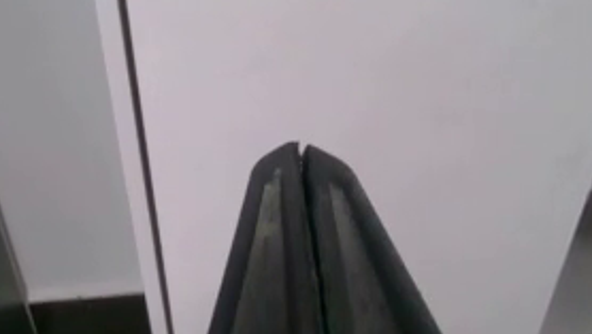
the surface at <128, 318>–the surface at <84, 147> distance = 10.7 in
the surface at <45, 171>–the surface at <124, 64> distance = 17.9 in
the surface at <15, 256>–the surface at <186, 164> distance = 20.4 in
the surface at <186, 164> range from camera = 16.5 in
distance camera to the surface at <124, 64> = 14.7 in
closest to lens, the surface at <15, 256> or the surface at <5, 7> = the surface at <5, 7>
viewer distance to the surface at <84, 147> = 30.2 in
